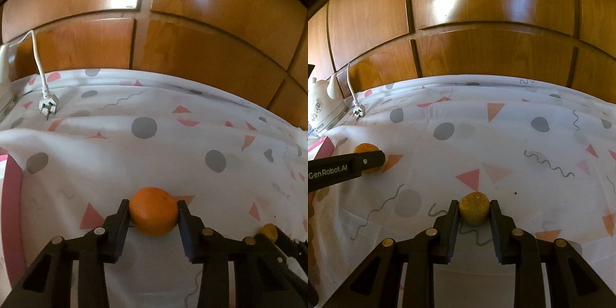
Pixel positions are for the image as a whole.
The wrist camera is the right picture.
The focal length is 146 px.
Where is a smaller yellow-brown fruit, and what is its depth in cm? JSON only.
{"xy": [474, 208], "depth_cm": 10.5}
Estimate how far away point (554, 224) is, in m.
0.108
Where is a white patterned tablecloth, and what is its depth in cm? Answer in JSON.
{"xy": [500, 147], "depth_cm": 17.0}
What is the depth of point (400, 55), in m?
0.262
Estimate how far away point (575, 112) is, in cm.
17.7
